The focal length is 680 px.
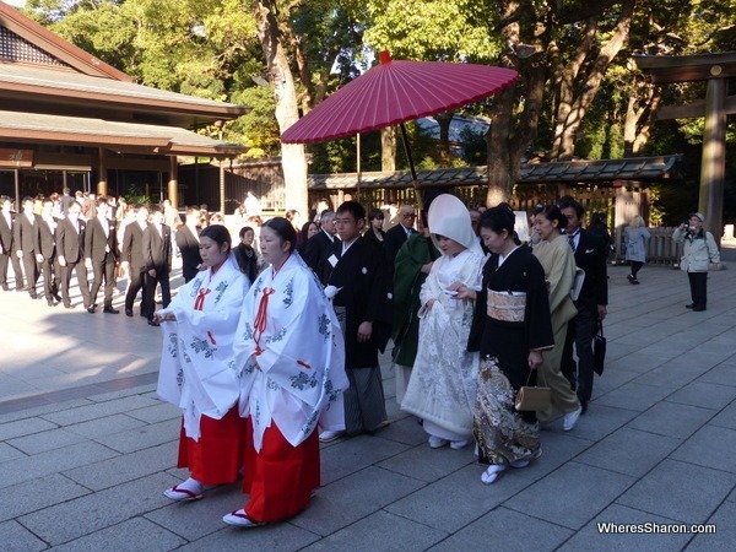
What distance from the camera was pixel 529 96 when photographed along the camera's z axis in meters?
17.4

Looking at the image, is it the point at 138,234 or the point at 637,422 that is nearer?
the point at 637,422

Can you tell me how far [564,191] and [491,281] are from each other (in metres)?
14.8

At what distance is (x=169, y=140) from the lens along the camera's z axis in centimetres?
1908

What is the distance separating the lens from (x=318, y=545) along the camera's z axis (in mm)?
3182

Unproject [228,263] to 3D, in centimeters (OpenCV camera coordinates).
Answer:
(-78, -7, 382)

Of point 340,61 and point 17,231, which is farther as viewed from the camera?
point 340,61

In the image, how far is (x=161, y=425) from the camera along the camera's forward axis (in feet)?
16.3

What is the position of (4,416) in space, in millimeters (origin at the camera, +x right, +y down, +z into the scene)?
(-2725, 1052, 5102)

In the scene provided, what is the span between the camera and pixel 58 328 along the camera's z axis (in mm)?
8766

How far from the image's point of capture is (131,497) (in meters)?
3.73

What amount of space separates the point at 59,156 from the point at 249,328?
1718 centimetres

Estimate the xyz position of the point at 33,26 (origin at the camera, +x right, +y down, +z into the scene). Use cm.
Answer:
(-983, -734, 2002)

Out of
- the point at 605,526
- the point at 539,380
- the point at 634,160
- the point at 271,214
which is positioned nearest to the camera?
the point at 605,526

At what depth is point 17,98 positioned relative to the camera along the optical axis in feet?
60.3

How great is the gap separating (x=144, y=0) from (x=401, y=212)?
35.2ft

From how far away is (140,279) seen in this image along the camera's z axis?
375 inches

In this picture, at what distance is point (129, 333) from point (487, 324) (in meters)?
5.81

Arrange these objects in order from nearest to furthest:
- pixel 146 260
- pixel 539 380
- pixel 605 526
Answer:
1. pixel 605 526
2. pixel 539 380
3. pixel 146 260

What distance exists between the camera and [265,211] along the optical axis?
2394 centimetres

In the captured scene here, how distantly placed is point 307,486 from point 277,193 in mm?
21330

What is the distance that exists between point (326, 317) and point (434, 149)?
24580 millimetres

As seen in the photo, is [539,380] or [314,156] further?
[314,156]
